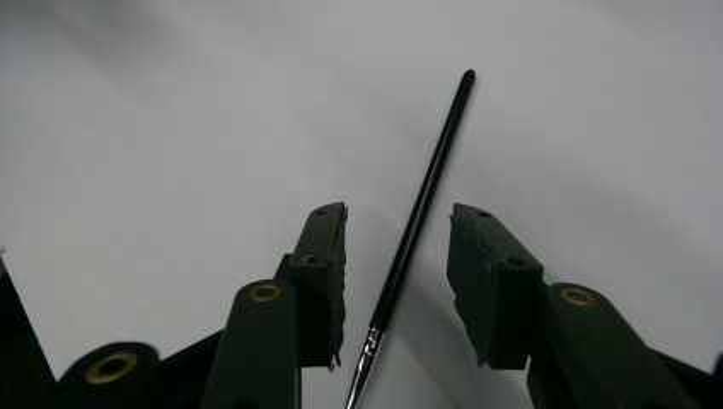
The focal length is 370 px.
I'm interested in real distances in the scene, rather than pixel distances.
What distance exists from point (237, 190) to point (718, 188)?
0.578 feet

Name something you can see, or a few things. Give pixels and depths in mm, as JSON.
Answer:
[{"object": "thin black brush", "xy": [422, 200], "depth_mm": 140}]

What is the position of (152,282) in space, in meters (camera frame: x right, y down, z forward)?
(-0.083, 0.031, 0.147)

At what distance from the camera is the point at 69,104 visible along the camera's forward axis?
202 millimetres

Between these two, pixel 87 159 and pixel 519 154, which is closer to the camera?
pixel 519 154

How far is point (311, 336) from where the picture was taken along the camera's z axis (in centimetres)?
7.4

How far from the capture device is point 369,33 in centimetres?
18.4

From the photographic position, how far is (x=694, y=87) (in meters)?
0.141

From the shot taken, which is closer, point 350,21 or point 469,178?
point 469,178

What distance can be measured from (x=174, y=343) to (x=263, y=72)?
129mm

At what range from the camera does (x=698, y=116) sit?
0.135 meters

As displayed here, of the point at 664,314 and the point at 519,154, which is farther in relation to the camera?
the point at 519,154

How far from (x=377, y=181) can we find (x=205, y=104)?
0.327 ft

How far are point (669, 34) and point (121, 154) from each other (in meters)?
0.250

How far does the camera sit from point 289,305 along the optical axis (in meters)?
0.066

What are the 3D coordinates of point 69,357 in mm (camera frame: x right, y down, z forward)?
(-112, 58, 141)

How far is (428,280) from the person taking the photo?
128mm

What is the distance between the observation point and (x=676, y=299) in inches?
4.42
